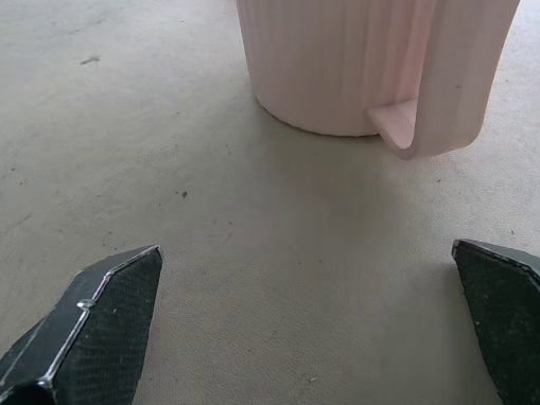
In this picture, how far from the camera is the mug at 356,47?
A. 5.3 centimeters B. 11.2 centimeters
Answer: B. 11.2 centimeters
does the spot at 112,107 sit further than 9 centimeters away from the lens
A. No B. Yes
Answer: B. Yes
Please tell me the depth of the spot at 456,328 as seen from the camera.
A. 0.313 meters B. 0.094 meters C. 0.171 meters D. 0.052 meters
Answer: B. 0.094 meters
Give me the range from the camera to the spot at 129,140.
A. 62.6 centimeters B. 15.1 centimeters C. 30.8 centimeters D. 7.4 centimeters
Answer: B. 15.1 centimeters
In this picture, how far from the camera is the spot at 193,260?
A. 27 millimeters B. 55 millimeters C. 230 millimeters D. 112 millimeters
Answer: D. 112 millimeters
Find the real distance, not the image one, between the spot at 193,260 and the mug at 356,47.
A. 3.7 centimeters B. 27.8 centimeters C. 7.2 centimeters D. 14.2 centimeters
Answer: C. 7.2 centimeters
